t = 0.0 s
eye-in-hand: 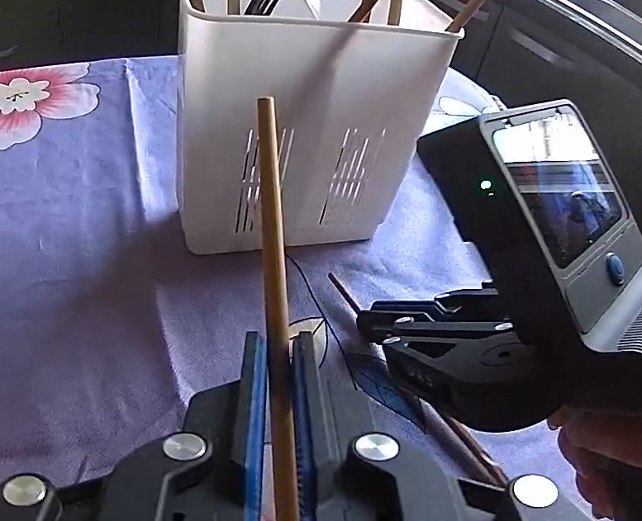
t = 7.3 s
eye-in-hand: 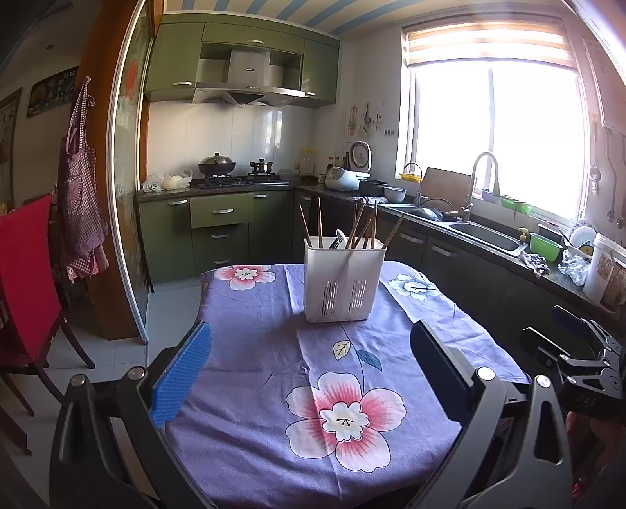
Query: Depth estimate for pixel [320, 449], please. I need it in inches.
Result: 8.7 in
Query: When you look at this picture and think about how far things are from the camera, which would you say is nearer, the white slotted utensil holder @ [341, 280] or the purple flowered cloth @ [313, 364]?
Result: the purple flowered cloth
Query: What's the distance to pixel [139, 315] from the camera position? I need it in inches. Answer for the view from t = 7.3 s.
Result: 44.0 in
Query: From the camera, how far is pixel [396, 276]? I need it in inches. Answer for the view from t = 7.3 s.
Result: 26.5 in
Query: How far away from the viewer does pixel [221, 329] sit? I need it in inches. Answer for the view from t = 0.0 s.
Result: 11.0 in
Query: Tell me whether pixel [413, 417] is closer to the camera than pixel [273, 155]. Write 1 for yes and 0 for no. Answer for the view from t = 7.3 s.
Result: 1
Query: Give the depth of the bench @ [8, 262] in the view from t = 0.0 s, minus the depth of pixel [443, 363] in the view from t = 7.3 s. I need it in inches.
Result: 7.6 in
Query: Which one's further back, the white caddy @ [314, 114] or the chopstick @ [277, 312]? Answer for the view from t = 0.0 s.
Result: the white caddy
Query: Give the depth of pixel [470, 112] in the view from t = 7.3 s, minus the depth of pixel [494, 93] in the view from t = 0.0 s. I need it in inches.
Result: 11.2 in
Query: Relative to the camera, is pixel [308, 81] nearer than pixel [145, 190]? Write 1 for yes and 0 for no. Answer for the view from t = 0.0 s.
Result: 1
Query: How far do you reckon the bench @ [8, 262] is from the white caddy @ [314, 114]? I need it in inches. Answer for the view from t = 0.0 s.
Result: 8.1 in
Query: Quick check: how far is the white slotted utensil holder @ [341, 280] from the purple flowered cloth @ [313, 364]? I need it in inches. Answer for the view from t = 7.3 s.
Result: 6.1 in
